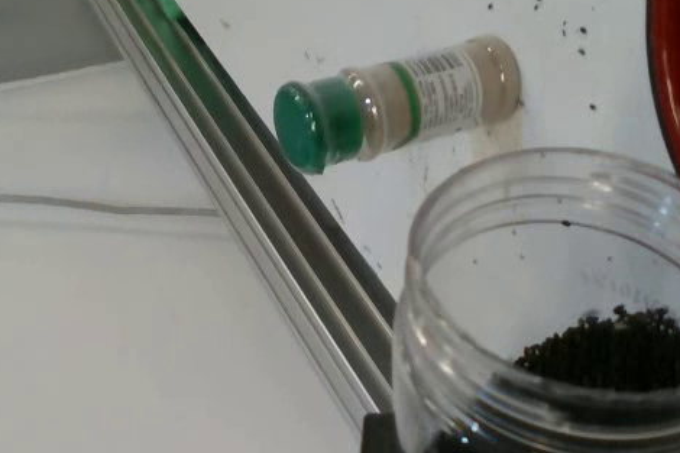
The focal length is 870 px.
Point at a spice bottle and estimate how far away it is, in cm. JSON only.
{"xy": [362, 113], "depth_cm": 34.9}
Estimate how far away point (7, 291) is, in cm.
78.4
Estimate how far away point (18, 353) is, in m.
0.744
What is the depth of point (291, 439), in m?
0.717
